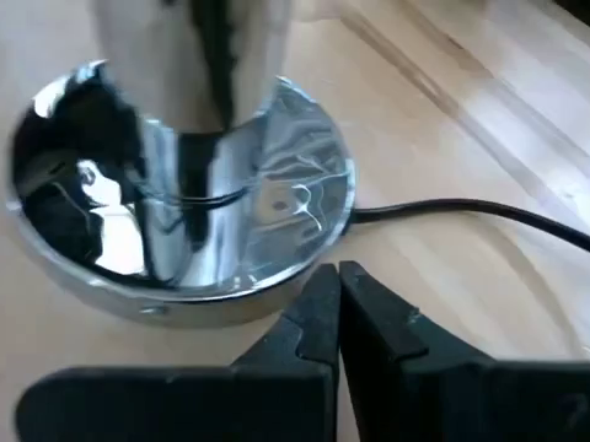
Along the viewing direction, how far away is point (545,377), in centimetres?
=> Its depth is about 3.4 centimetres.
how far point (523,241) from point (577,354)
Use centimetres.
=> Approximately 4.4 centimetres.
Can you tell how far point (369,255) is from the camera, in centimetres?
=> It's 13.5 centimetres away.
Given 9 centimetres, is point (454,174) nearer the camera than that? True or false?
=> false
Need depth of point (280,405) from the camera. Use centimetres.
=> Approximately 3.5 centimetres.
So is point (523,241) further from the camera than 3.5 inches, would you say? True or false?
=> true
